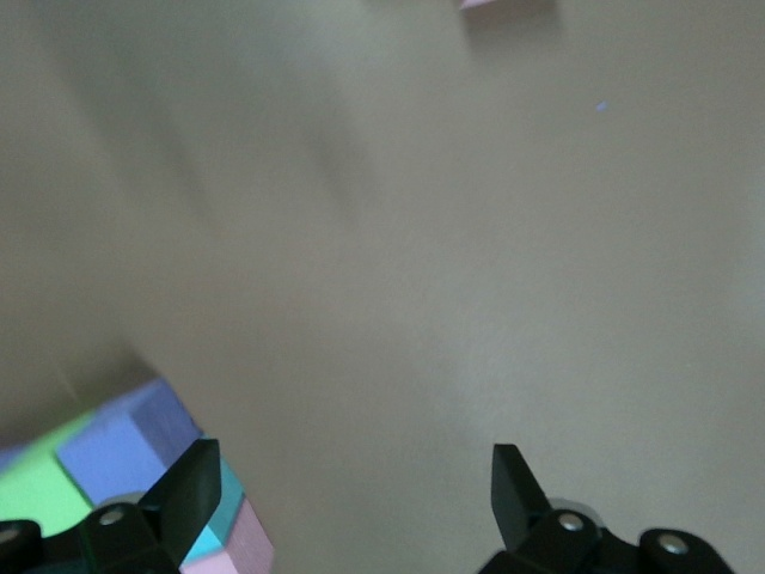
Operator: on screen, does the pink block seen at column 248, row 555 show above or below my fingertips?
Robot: Below.
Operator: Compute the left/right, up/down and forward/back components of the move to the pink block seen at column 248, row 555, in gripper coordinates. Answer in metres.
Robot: Left by 0.098 metres, down by 0.159 metres and forward by 0.180 metres.
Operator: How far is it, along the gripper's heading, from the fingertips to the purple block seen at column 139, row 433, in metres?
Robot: 0.138 metres.
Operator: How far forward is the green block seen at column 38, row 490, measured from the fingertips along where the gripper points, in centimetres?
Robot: 14.1 centimetres.
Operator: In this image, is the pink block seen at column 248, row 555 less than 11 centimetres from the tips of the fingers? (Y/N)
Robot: N.
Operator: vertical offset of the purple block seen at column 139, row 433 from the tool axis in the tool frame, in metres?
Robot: Down by 0.044 metres.
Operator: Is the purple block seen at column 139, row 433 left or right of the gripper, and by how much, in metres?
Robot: Left by 0.154 metres.
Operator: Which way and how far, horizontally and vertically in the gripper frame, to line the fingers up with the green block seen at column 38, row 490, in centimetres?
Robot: Left by 22.6 centimetres and down by 8.6 centimetres.
